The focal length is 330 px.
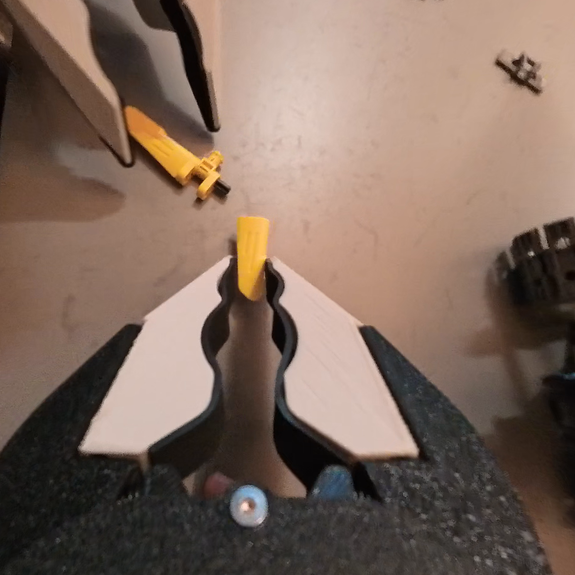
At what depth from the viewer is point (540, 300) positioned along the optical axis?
184 millimetres

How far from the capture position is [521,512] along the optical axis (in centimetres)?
5.9

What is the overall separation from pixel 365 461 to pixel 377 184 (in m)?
0.161

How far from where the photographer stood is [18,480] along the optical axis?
53 millimetres

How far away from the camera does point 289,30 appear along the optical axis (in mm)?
202

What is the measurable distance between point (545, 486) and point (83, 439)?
215 mm

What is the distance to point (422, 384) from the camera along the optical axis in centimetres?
8.1

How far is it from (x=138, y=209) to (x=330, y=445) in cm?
13.4

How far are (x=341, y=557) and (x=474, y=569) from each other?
18mm

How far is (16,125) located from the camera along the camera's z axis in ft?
0.466

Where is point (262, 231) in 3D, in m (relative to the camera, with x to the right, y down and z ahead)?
(-0.013, -0.025, 0.151)

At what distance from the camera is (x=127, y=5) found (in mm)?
174

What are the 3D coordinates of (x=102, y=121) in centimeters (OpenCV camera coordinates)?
(-7.4, -6.5, 12.6)

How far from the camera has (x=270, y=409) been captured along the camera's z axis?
0.147 m

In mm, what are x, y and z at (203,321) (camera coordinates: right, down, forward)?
(-25, 10, 94)

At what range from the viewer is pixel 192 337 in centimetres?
8.8
